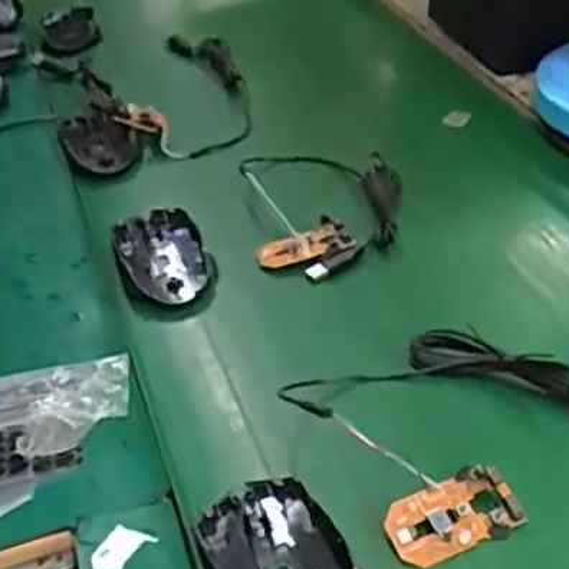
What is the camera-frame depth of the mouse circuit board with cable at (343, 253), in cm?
66.7
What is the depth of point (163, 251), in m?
0.62
